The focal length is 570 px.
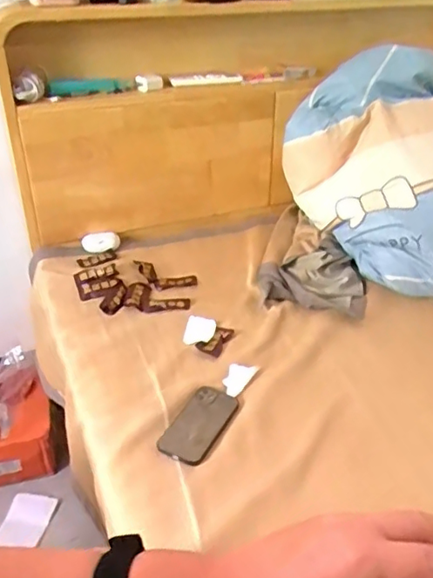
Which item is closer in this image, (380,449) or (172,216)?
(380,449)

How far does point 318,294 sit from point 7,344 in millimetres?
840

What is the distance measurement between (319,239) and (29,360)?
0.718m

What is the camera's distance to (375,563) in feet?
1.002

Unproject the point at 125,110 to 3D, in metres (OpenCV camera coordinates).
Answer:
(-0.187, -0.366, 1.182)

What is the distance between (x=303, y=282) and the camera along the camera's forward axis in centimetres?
115.4

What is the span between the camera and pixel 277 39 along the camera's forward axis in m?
1.326

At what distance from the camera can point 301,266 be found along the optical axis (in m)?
1.181

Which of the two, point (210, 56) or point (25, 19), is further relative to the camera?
point (210, 56)

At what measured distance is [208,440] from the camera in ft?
2.775

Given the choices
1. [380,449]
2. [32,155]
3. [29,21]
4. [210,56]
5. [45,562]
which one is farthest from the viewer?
[210,56]

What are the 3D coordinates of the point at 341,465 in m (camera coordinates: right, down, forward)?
(0.179, 0.253, 0.817)

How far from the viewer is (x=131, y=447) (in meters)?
0.835

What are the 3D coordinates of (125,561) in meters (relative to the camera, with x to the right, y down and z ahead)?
(-0.053, 0.161, 0.338)

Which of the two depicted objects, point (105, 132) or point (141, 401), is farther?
point (105, 132)

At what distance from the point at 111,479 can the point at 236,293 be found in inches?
18.12

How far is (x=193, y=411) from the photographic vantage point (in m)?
0.887

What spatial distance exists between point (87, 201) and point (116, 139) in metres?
0.145

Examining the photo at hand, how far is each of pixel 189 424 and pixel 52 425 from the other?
0.551 m

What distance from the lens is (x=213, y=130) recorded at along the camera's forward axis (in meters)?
1.272

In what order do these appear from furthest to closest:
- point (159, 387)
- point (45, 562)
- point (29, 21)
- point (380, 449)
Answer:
point (29, 21) → point (159, 387) → point (380, 449) → point (45, 562)

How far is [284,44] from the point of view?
4.409ft

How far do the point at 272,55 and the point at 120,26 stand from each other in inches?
15.31
